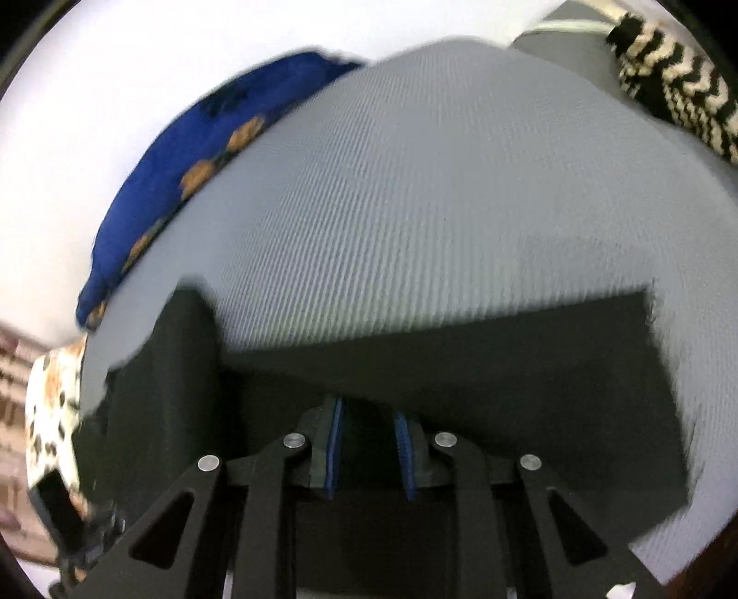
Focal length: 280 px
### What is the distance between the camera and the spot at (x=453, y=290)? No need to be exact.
14 cm

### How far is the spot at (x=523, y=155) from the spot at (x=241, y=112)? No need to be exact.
34 cm

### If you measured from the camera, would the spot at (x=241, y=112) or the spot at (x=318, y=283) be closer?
the spot at (x=318, y=283)

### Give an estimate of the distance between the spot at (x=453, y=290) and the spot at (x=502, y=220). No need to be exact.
5 cm

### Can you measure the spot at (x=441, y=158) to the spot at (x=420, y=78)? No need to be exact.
15 cm

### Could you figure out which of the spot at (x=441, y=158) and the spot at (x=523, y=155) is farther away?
the spot at (x=441, y=158)

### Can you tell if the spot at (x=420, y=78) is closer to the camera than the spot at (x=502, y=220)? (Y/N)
N

